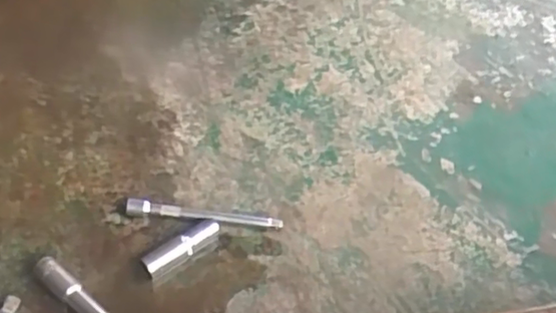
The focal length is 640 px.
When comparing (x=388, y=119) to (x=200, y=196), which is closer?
(x=200, y=196)

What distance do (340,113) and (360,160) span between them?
0.233 feet

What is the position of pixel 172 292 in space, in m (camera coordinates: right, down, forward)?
(-0.095, 0.122, 0.571)

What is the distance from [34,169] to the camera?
25.43 inches

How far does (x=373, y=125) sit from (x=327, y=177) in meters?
0.100

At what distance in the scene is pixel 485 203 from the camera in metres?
0.671

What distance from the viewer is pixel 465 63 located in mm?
819

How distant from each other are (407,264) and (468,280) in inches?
2.34

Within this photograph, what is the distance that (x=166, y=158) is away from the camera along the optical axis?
2.190 feet

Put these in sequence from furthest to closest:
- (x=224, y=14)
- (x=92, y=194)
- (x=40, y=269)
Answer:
(x=224, y=14) → (x=92, y=194) → (x=40, y=269)

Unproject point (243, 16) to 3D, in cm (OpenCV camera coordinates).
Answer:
(-4.4, -18.2, 83.2)

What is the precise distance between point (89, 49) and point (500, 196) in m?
0.502

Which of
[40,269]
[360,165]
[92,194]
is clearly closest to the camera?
[40,269]

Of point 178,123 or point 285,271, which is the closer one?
point 285,271

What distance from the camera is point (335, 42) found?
817 millimetres

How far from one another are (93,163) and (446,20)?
51.1 cm

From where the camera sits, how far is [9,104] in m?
0.699

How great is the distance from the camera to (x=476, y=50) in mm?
836

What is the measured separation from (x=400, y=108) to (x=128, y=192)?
32.8 centimetres

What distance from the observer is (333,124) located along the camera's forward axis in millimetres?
728

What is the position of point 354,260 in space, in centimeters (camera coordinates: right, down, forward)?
(7.3, 10.0, 61.1)

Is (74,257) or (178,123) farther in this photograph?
(178,123)

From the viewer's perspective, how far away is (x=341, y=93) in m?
0.761
